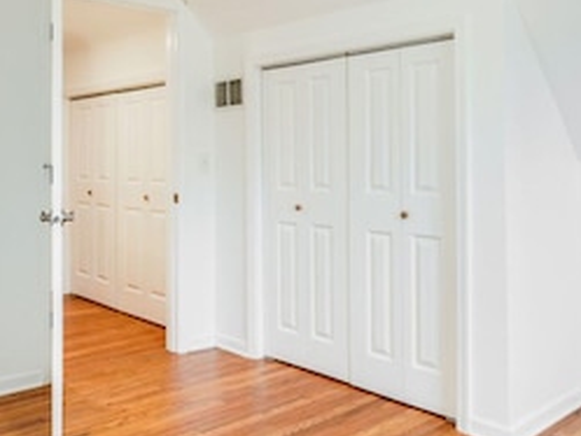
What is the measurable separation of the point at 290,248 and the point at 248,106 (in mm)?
891

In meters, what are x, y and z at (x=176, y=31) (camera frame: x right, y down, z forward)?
(-0.72, -1.15, 3.70)

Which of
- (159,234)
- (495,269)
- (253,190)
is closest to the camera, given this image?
(495,269)

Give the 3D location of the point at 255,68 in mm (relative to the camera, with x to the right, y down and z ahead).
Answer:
(-236, -897, 3696)

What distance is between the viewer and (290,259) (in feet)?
12.2

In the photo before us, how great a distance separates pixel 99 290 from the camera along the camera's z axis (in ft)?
17.2

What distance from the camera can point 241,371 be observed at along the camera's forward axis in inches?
142

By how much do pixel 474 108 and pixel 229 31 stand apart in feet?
5.31

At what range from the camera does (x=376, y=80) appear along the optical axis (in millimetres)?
3245

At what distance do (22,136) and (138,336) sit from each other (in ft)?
5.86

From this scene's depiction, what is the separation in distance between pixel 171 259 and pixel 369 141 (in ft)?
4.77

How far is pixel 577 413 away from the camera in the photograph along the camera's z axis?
3.29 meters

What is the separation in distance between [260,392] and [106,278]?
239cm

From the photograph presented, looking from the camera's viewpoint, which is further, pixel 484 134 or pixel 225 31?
pixel 225 31

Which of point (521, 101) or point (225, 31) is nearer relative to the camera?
point (521, 101)

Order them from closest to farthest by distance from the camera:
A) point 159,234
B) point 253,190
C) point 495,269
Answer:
point 495,269
point 253,190
point 159,234

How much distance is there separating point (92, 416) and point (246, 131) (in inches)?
73.3

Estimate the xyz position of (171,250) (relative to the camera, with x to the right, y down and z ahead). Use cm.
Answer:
(-78, 20, 387)

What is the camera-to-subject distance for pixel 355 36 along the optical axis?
3.25 metres

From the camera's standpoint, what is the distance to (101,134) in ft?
16.9

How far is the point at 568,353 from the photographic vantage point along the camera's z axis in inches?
131

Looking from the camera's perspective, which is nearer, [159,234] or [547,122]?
[547,122]

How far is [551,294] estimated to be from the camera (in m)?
3.19
